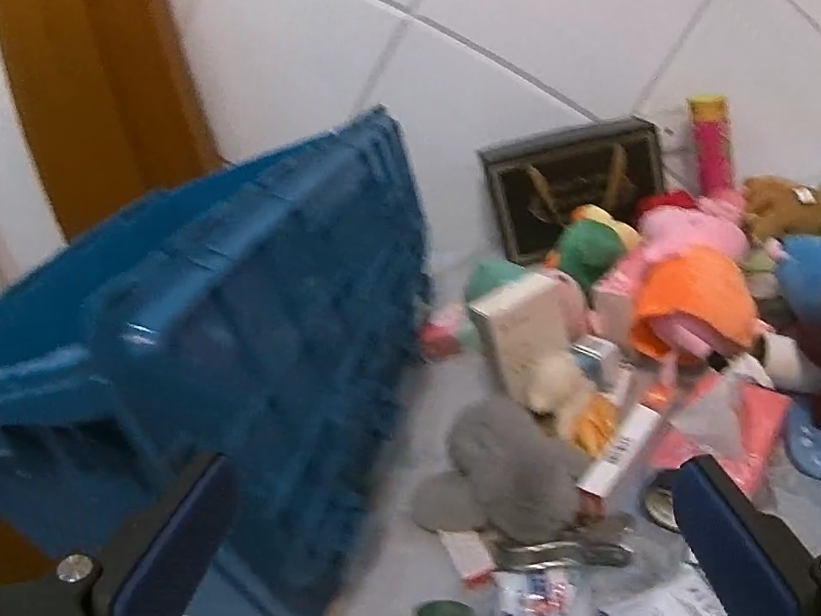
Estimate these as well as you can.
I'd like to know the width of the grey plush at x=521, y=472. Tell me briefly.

Just about 7.6 cm.

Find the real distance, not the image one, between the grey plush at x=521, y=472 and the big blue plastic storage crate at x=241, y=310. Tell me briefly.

Around 22.6 cm, point to point.

